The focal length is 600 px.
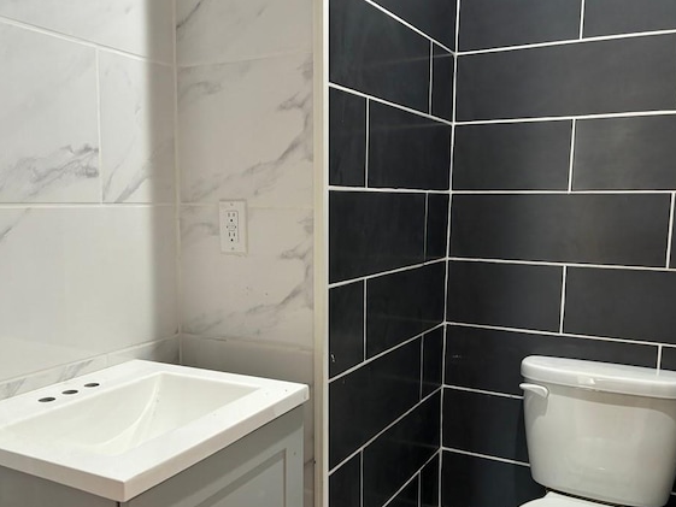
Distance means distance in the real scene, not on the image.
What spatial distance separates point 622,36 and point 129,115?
132 cm

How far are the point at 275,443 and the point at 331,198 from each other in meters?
0.50

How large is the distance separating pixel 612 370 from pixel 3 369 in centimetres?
147

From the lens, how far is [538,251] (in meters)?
1.80

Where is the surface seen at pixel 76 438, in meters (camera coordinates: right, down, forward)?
(-0.45, 0.32, 1.02)

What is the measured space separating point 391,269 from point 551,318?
0.58 m

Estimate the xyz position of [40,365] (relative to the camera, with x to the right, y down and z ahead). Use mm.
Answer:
(-549, 207, 1096)

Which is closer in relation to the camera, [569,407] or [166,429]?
[166,429]

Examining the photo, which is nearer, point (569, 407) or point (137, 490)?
point (137, 490)

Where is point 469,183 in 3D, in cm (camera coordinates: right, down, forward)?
(41, -22, 189)

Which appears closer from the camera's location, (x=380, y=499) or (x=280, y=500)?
(x=280, y=500)

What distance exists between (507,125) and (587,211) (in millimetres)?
347

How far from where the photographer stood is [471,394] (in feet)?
6.29

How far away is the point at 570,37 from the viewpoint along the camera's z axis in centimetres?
173

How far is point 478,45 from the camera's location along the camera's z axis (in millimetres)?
1853

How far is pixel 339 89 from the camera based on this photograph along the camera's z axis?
4.13 ft

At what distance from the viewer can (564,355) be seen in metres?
1.78

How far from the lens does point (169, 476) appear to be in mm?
801

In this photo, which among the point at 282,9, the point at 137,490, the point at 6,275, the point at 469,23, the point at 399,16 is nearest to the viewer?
the point at 137,490

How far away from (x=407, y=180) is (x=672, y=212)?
727 mm

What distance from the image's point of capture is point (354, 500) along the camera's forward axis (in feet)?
4.63

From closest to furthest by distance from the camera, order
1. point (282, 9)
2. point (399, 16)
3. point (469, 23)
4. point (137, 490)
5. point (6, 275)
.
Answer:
point (137, 490) < point (6, 275) < point (282, 9) < point (399, 16) < point (469, 23)

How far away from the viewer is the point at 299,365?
50.5 inches
